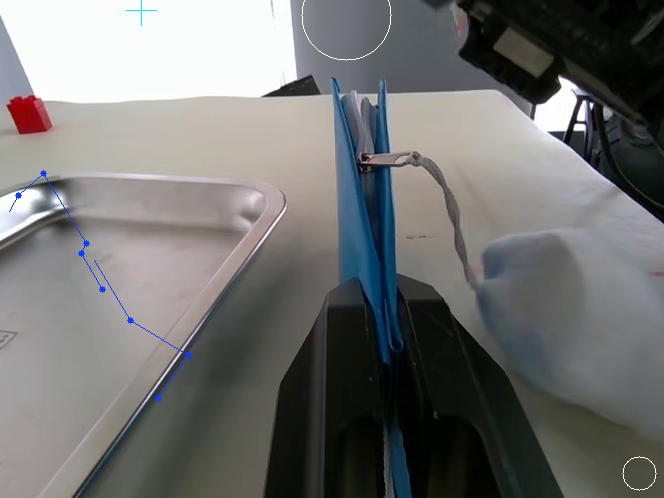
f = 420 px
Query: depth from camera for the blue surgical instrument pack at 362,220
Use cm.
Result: roughly 9.1 cm
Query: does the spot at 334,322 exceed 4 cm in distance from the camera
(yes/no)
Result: yes
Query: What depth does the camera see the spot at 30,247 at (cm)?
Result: roughly 28.6 cm
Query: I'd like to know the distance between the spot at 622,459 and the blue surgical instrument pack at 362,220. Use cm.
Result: roughly 11.7 cm
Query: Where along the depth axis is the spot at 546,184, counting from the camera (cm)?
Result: roughly 31.8 cm
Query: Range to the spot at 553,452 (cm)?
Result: roughly 13.1 cm
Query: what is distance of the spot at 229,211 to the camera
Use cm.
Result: roughly 28.8 cm
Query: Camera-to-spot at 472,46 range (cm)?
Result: roughly 13.2 cm
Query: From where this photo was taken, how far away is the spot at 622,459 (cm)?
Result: roughly 12.8 cm
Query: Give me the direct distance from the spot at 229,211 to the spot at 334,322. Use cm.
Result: roughly 23.0 cm
